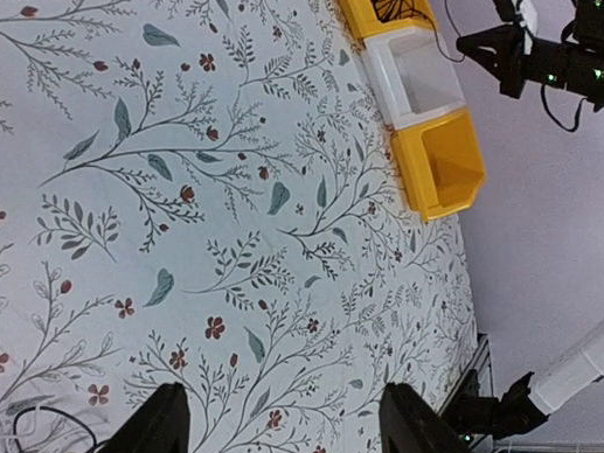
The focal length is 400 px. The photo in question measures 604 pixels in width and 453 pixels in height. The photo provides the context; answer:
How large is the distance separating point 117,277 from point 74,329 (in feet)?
0.14

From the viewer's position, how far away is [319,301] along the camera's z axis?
0.35 m

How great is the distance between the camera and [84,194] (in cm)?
20.5

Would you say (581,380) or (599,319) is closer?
(581,380)

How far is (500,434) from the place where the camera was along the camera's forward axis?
19.55 inches

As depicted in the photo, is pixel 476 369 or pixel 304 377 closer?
pixel 304 377

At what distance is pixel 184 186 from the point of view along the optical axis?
0.26 metres

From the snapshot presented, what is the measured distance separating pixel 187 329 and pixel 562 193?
2.152 feet

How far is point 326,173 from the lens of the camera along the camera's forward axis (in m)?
0.39

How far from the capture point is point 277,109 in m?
0.34

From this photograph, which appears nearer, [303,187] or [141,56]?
[141,56]

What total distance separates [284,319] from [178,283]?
10.2cm

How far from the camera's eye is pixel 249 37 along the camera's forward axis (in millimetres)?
328

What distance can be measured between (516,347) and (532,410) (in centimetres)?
26.0

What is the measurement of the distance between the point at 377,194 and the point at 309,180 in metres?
0.12

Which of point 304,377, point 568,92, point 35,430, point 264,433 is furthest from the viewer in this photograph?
point 568,92

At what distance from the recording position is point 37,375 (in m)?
0.17

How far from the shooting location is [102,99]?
0.717ft

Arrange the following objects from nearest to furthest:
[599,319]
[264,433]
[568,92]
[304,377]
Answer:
[264,433] < [304,377] < [568,92] < [599,319]

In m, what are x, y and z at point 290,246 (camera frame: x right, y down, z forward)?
(-0.010, 0.017, 0.332)

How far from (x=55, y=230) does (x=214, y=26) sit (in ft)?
0.69

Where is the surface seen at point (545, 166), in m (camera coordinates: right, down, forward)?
(0.434, -0.100, 0.615)

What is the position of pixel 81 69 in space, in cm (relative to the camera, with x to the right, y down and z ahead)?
(-13.7, -9.6, 20.7)
